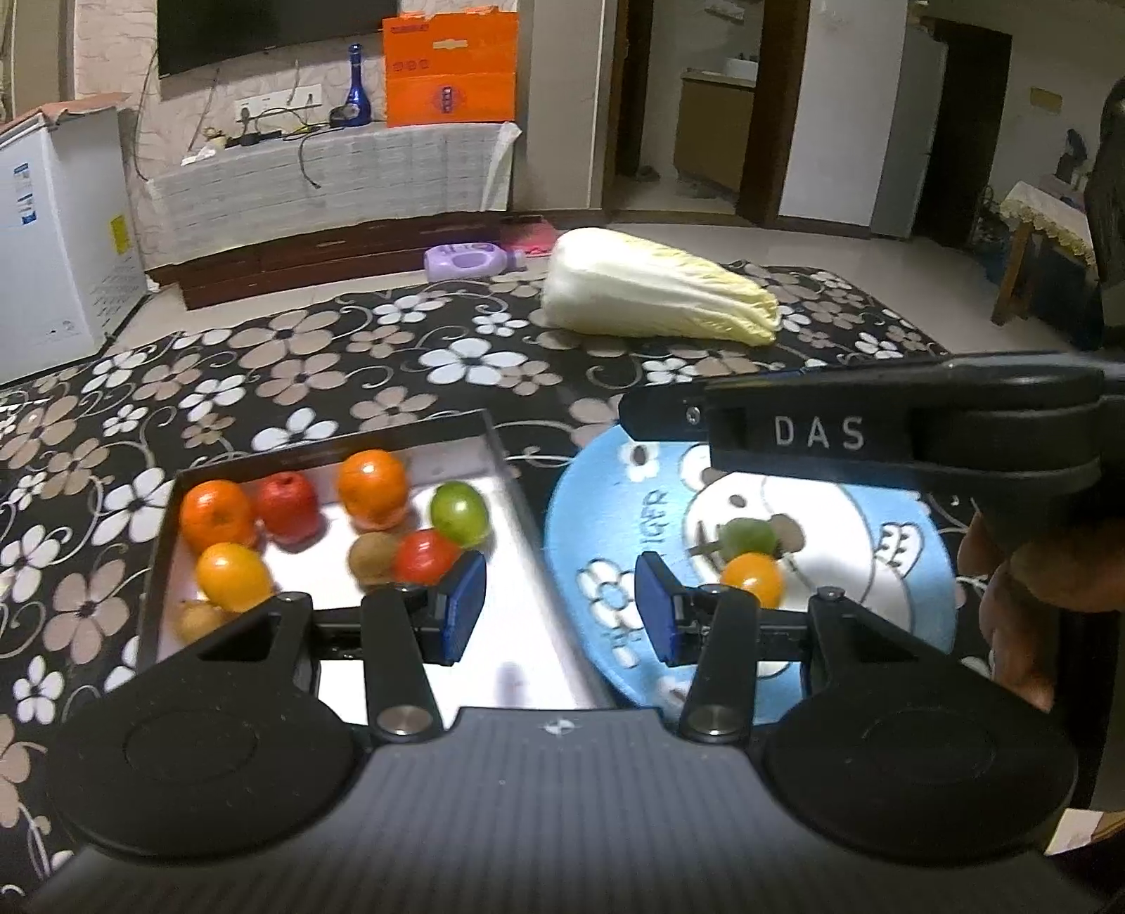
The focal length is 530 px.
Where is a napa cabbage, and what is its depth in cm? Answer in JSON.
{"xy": [653, 288], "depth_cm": 38.9}
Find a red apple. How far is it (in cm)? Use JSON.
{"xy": [286, 507], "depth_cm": 22.9}
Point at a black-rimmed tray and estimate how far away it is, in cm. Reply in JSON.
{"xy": [337, 450], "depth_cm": 25.2}
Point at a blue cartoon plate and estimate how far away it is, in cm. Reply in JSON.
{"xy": [612, 507], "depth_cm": 26.4}
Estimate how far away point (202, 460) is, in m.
0.290
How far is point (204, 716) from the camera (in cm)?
5.0
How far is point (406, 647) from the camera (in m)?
0.079
